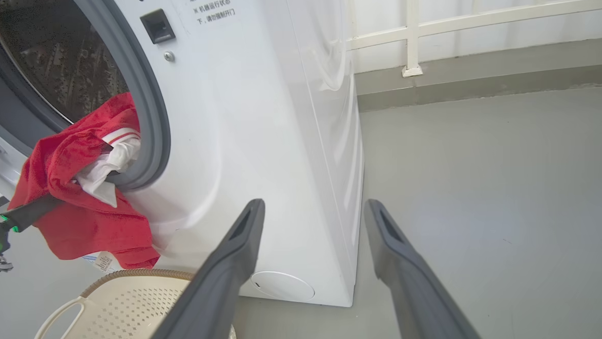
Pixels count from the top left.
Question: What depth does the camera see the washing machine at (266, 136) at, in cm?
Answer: I'd say 21.6 centimeters.

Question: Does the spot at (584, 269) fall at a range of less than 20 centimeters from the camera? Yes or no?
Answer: no

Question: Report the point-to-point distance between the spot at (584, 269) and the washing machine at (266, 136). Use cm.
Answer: Around 54.2 centimeters.

